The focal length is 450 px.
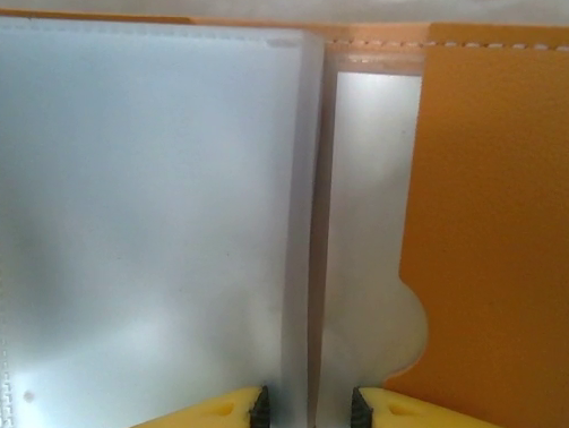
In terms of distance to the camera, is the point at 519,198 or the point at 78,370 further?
the point at 78,370

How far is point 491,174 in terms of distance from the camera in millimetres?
67

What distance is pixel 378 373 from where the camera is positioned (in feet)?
0.277

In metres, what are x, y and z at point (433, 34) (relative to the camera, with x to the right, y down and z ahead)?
(0.023, -0.027, 0.068)

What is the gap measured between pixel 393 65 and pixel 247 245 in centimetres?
3.9

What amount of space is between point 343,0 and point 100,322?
0.079m

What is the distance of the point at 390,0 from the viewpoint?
76 mm

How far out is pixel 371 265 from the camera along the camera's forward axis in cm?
8.1

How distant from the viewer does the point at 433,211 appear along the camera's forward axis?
7.2 centimetres

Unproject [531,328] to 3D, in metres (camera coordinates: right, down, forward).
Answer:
(0.041, 0.019, 0.070)

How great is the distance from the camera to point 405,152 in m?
0.075

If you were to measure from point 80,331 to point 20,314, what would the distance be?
0.015 metres

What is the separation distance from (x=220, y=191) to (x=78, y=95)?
0.102 ft

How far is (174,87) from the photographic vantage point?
0.078m

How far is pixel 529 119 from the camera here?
64 mm

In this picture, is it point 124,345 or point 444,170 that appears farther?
point 124,345

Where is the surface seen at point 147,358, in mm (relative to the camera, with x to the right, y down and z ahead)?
(-28, 30, 93)

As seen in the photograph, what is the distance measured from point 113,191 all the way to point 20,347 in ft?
0.151

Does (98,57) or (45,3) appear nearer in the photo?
(98,57)

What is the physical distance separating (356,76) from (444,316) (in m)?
0.044

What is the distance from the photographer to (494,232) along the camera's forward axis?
6.9cm
